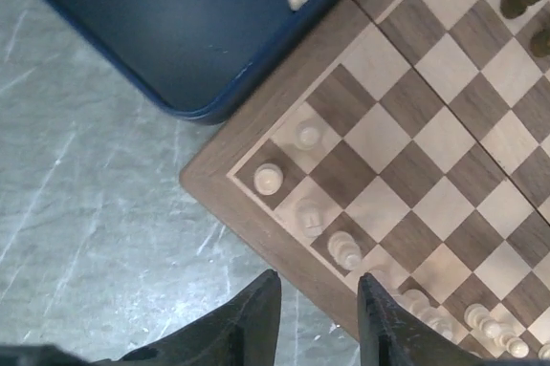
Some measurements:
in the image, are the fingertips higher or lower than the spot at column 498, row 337 Higher.
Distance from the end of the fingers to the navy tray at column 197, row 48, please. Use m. 0.175
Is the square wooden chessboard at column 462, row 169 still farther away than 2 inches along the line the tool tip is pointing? Yes.
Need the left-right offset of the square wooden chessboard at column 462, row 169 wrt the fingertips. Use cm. 8.4 right
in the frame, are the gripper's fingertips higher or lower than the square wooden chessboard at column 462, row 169 Lower.
